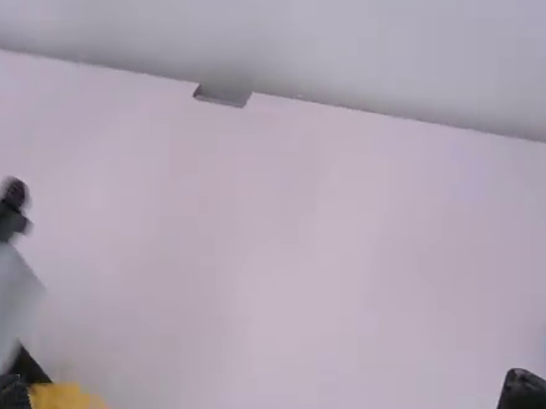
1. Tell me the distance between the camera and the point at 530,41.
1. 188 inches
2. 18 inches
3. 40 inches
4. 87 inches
2. 18 inches
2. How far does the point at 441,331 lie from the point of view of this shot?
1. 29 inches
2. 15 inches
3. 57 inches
2. 15 inches
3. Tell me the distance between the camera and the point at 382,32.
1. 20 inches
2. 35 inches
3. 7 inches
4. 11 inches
1. 20 inches
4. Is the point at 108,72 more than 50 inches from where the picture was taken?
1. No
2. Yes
1. No
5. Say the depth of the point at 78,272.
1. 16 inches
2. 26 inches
1. 16 inches
